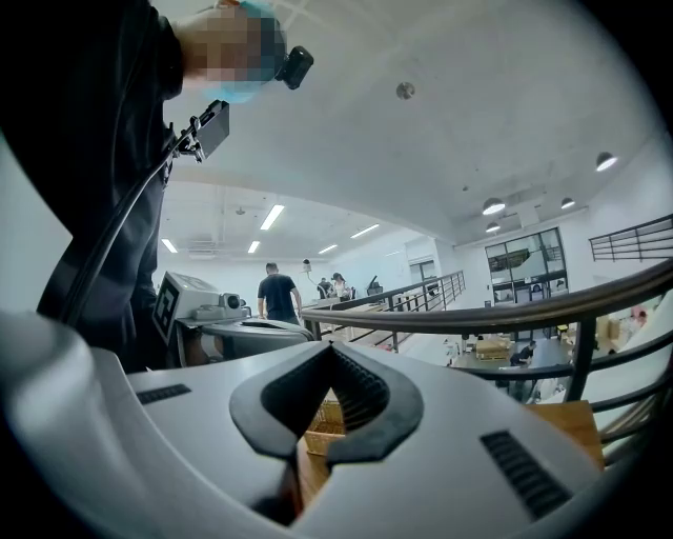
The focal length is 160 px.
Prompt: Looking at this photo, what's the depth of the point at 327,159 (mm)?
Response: 1729

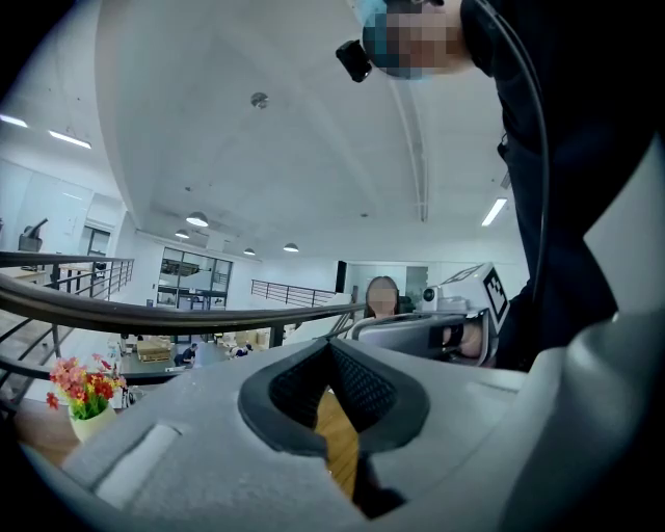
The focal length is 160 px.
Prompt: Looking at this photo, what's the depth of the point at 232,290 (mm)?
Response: 7117

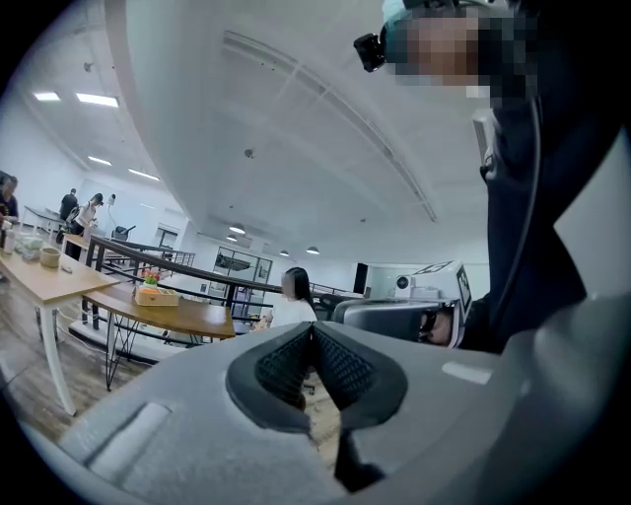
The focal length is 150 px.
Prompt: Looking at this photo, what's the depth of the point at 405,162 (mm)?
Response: 2256

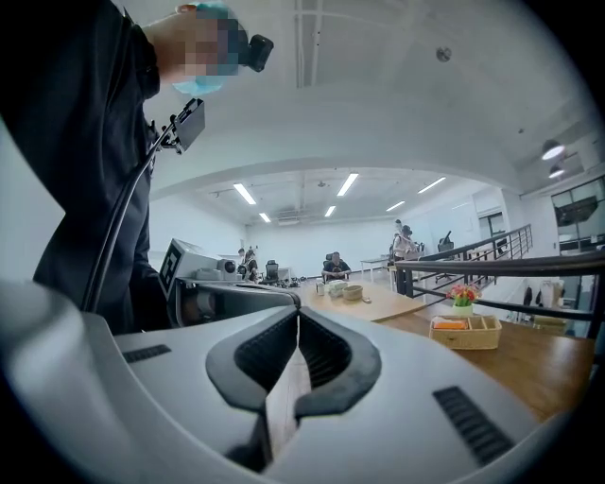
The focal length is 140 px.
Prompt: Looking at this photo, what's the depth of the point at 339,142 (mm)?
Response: 1390

